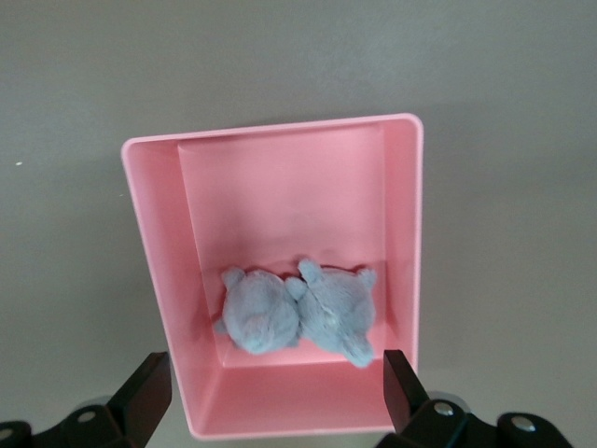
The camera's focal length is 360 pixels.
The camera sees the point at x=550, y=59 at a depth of 347 millimetres.
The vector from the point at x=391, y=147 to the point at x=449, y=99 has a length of 79 millimetres.
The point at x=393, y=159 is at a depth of 351 millimetres.
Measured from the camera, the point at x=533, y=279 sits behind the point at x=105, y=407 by 317 millimetres.
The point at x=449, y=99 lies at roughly 360 millimetres from the camera.
